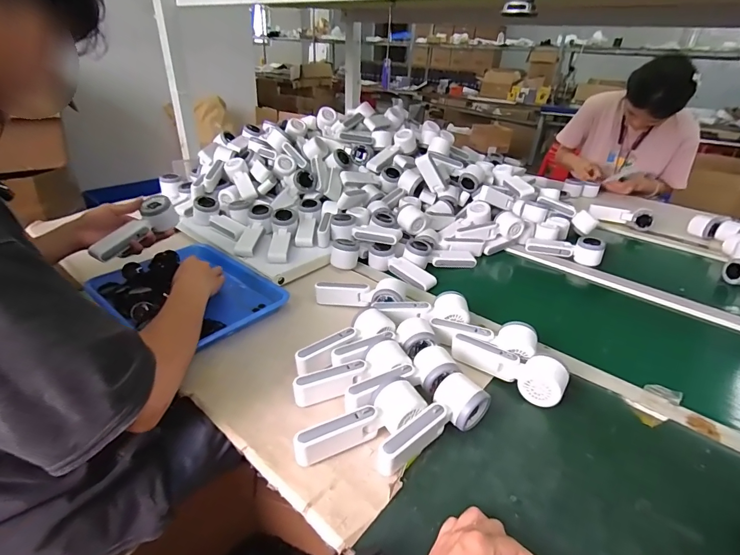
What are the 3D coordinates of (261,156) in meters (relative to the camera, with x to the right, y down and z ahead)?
(-0.312, -0.347, 1.140)

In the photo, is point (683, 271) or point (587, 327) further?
point (683, 271)

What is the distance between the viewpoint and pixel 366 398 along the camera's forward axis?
50.9cm

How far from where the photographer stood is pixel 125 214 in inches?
29.71

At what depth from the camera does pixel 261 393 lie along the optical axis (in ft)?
1.925

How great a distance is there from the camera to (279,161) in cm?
107.5

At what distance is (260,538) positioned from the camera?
892 millimetres

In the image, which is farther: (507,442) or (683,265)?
(683,265)

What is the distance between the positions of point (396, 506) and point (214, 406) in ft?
0.914

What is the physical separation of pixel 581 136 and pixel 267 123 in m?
1.231

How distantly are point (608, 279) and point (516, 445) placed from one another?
579mm

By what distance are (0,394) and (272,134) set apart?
3.023ft

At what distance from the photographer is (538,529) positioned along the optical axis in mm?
419

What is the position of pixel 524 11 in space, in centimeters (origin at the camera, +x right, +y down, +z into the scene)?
(20.5, -35.1, 52.4)

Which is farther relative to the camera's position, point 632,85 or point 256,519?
point 632,85

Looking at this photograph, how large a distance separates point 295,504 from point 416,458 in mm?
149

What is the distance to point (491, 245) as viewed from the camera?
960 mm

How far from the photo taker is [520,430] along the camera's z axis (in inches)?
20.71

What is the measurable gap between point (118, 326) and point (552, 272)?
918 mm

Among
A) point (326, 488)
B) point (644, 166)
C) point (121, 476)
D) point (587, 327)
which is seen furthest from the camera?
point (644, 166)

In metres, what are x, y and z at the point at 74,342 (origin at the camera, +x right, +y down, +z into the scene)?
(-0.277, 0.061, 0.372)

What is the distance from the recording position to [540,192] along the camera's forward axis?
1119 mm

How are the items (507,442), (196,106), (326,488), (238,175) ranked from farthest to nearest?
1. (196,106)
2. (238,175)
3. (507,442)
4. (326,488)
